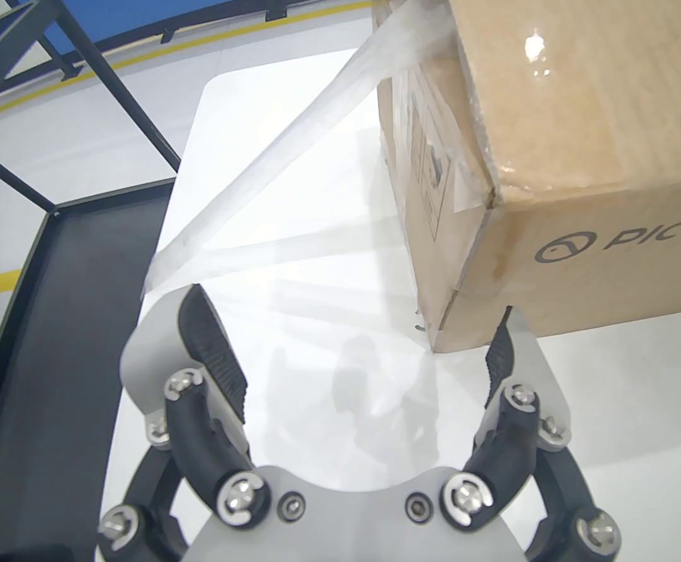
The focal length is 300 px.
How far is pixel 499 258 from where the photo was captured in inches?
3.98

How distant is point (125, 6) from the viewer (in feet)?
6.00

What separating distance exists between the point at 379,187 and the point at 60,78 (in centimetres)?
290.3

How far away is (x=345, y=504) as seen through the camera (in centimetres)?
5.6

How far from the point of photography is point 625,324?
20.4 cm

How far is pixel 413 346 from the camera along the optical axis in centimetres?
22.5

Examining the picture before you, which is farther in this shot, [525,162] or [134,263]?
[134,263]

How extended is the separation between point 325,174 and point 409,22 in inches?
8.20

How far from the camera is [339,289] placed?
25.8 cm

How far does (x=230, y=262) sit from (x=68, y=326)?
0.51m

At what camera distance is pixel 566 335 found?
208 millimetres

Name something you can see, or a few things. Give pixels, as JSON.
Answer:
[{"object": "clear tape strip", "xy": [299, 152]}]

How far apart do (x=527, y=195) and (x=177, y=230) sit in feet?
1.08

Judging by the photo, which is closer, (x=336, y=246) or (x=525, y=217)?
(x=525, y=217)

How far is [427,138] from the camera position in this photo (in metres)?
0.13

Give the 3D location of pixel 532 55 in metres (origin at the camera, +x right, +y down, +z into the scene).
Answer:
(0.055, -0.066, 0.084)

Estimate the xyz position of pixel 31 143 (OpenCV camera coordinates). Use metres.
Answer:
(-1.759, -0.786, 1.697)

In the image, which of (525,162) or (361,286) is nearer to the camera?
(525,162)
